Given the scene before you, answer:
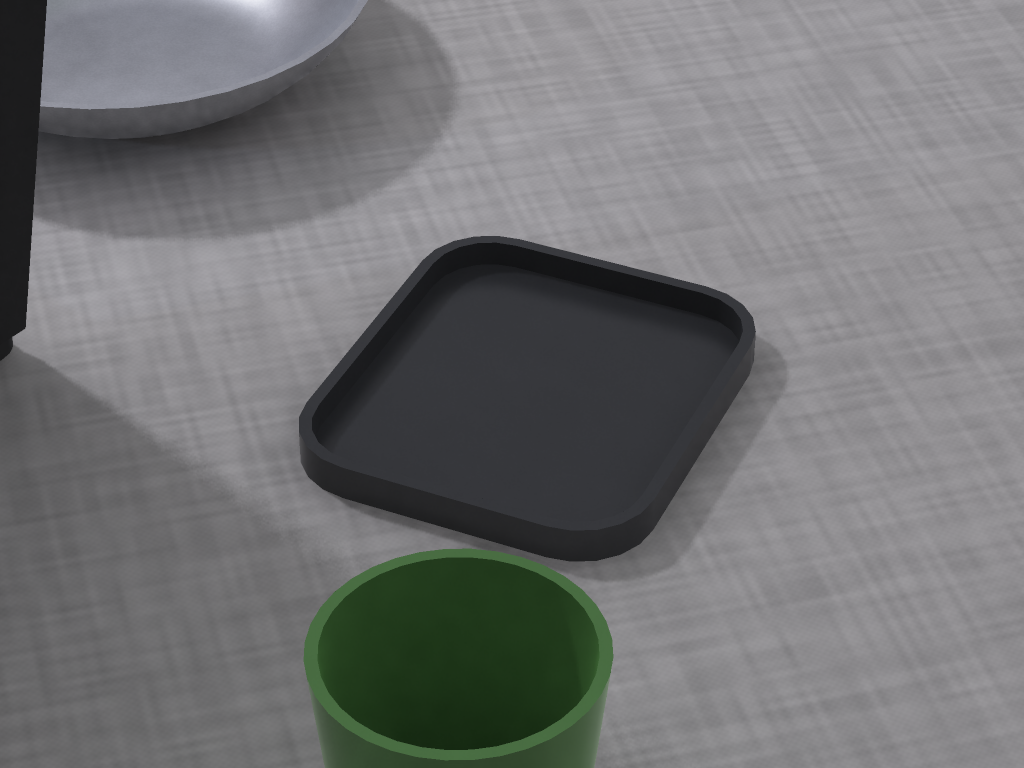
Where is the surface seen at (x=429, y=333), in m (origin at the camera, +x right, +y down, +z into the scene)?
(-0.025, -0.015, 0.863)

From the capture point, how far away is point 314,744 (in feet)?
2.385

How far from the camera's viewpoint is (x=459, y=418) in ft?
2.723

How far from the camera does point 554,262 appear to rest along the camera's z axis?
0.883 metres

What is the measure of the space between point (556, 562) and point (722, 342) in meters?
0.111

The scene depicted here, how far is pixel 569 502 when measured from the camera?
79.9 centimetres

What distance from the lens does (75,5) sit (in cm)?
101.9

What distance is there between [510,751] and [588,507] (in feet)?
0.710

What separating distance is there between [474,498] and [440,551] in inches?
5.96

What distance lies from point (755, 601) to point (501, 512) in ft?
0.244

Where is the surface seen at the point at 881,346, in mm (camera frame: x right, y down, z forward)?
(113, -11, 863)

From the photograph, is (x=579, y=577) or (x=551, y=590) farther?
(x=579, y=577)

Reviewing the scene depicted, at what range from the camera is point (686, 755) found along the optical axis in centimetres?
72.4

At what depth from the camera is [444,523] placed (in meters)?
0.794

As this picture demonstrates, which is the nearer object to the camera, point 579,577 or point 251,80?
point 579,577

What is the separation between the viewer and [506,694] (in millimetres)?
653

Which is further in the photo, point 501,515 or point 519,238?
point 519,238

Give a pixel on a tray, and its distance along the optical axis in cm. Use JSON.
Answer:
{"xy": [529, 397], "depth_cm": 83.8}
